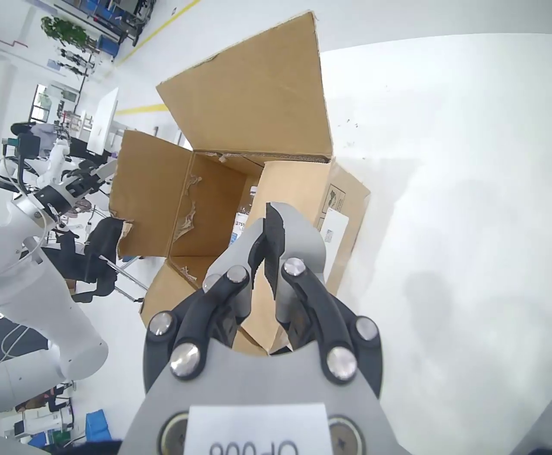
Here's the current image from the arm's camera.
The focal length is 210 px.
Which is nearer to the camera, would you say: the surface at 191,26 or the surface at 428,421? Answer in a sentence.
Of the surface at 428,421 and the surface at 191,26, the one nearer the lens is the surface at 428,421.
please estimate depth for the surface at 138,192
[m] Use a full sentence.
The camera's distance to the surface at 138,192 comes out to 0.365 m.
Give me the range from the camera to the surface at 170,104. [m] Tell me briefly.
The surface at 170,104 is at a depth of 0.333 m.
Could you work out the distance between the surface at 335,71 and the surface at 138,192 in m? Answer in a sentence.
The 3D distance between the surface at 335,71 and the surface at 138,192 comes to 0.444 m.
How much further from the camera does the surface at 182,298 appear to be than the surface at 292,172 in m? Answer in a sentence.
From the viewpoint, the surface at 182,298 is farther than the surface at 292,172 by approximately 0.103 m.
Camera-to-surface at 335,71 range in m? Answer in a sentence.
Measured from the camera, the surface at 335,71 is 0.400 m away.
